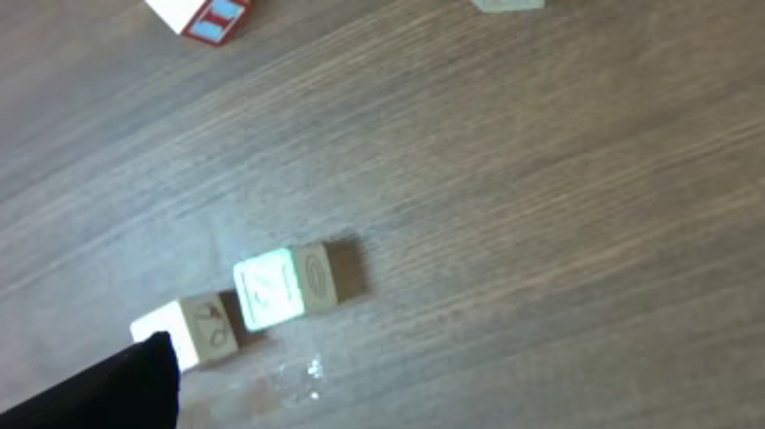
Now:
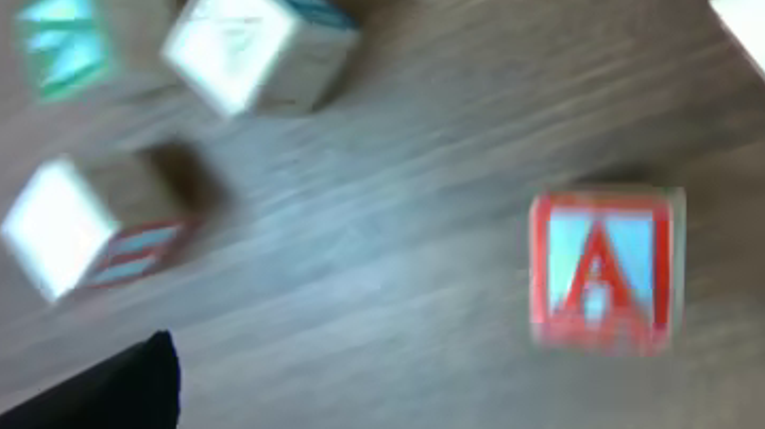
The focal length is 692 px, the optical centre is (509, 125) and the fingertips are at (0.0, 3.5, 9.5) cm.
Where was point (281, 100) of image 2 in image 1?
out of view
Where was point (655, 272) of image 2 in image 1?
out of view
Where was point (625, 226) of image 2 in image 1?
out of view
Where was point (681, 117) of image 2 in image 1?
out of view
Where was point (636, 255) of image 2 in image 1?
out of view
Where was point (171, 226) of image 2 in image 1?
[242, 5]
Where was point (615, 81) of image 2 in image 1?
out of view
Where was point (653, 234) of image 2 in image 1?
out of view
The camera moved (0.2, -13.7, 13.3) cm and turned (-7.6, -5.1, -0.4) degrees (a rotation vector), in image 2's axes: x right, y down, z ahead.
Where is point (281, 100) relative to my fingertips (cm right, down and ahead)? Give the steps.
In image 1: out of view, so can't triangulate
Depth by eye ≈ 18.3 cm
Right of the camera = (x - centre x) · depth / focal length = (281 - 509) · 18.3 / 692 = -6.0 cm
Down from the camera = (y - centre y) · depth / focal length = (100 - 125) · 18.3 / 692 = -0.7 cm
Offset = (right, down, depth) - fingertips = (-6.0, -0.7, 18.3) - (0.0, 3.5, 9.5) = (-6.0, -4.2, 8.8) cm
Between the fingers? no
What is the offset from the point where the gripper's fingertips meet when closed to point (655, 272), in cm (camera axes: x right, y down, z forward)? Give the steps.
In image 1: out of view, so can't triangulate
Depth by eye ≈ 13.8 cm
Right of the camera = (x - centre x) · depth / focal length = (655 - 509) · 13.8 / 692 = 2.9 cm
Down from the camera = (y - centre y) · depth / focal length = (272 - 125) · 13.8 / 692 = 2.9 cm
Offset = (right, down, depth) - fingertips = (2.9, 2.9, 13.8) - (0.0, 3.5, 9.5) = (2.9, -0.6, 4.3) cm
Between the fingers? no
